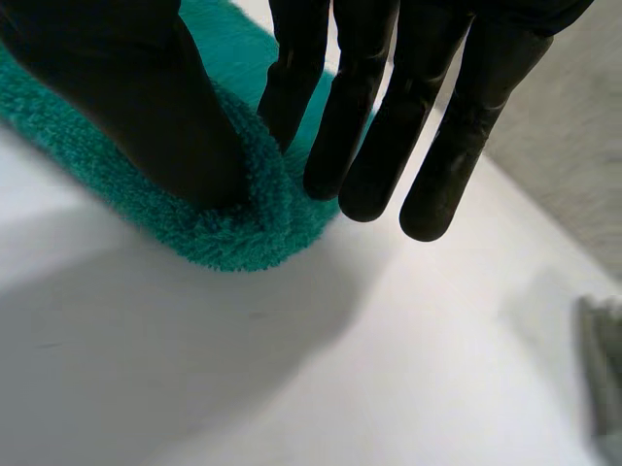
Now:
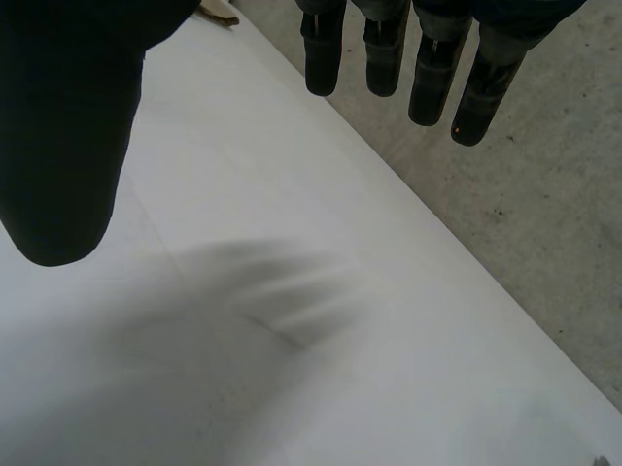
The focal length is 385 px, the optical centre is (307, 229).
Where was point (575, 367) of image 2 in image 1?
[560, 229]
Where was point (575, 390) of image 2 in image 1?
[561, 247]
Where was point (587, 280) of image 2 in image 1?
[576, 138]
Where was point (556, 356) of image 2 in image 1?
[542, 219]
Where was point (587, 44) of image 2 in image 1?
out of view
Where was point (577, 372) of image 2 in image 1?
[562, 232]
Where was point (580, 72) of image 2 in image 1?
out of view
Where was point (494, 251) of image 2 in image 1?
hidden
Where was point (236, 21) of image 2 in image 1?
out of view
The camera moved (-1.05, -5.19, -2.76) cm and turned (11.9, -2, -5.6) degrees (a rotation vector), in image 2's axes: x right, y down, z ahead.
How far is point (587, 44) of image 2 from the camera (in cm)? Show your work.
In image 1: out of view, so can't triangulate
Depth by eye ~ 53.2 cm
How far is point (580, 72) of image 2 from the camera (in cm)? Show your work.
In image 1: out of view, so can't triangulate
Depth by eye ~ 53.8 cm
